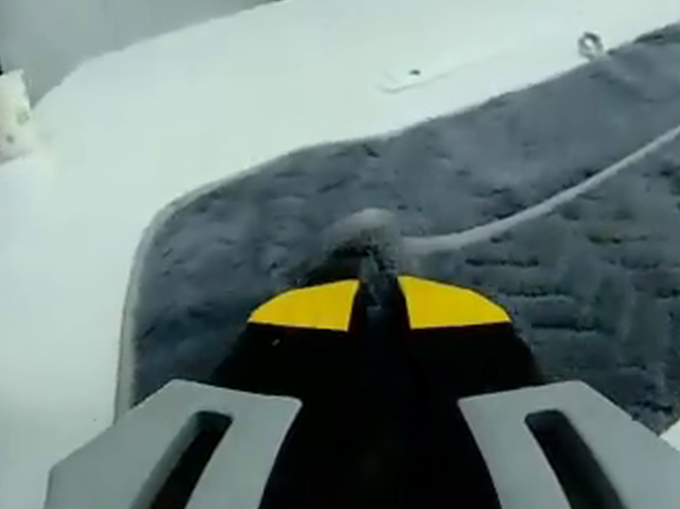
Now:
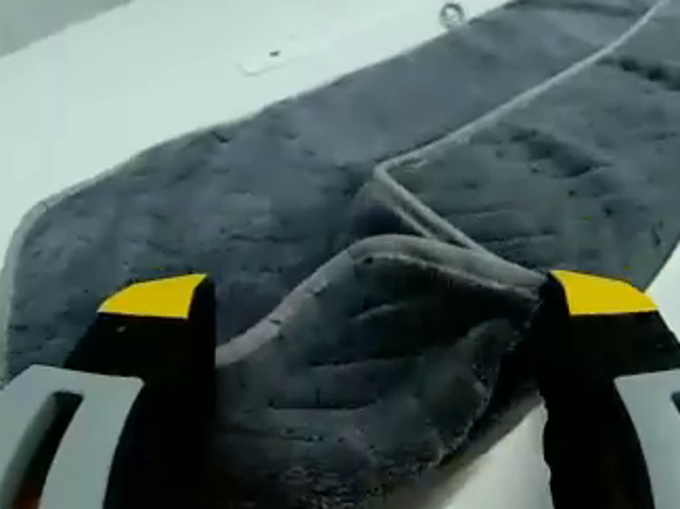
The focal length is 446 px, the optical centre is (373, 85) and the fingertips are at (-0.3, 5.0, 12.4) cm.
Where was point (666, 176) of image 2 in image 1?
out of view
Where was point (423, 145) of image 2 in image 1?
[585, 176]
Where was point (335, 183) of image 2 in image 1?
[493, 205]
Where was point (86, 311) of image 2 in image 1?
[228, 315]
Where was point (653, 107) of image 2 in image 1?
out of view
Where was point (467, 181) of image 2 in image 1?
[622, 211]
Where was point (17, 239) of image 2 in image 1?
[147, 239]
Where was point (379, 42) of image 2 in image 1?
[519, 68]
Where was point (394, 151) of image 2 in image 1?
[553, 179]
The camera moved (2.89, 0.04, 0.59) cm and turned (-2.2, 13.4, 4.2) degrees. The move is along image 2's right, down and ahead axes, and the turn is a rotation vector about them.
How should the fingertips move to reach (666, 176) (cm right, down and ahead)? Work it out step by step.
Same point in image 1: out of view, so can't triangulate
Estimated depth: about 15.8 cm
Right of the camera: about 12.6 cm
Down from the camera: about 3.9 cm
Offset = (right, down, depth) - fingertips = (12.6, 3.9, 15.8) - (-0.3, 5.0, 12.4) = (12.9, -1.1, 3.4) cm
Between the fingers? no
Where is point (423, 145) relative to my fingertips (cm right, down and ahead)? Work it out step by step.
Same point in image 1: (585, 176)
Lens distortion: too large to triangulate
Estimated depth: about 21.5 cm
Right of the camera = (x - centre x) * depth / focal length = (423 - 373) * 21.5 / 446 = 2.4 cm
Down from the camera = (y - centre y) * depth / focal length = (145 - 85) * 21.5 / 446 = 2.9 cm
Offset = (right, down, depth) - fingertips = (2.4, 2.9, 21.5) - (-0.3, 5.0, 12.4) = (2.7, -2.1, 9.1) cm
Between the fingers? no
